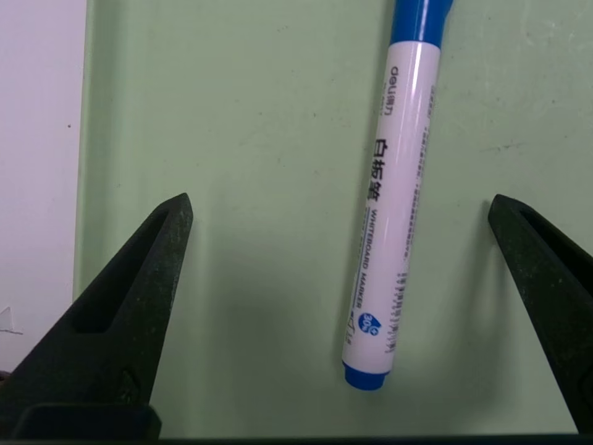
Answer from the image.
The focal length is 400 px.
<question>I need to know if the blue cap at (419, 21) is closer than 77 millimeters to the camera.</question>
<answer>No.</answer>
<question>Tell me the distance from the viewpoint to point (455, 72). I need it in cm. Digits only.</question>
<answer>12</answer>
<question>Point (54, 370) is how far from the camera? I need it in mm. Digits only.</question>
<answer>67</answer>
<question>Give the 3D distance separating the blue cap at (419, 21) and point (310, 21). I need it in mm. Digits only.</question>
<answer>36</answer>
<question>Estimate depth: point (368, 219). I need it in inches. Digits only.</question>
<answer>5</answer>
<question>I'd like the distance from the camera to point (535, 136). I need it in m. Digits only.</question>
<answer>0.11</answer>
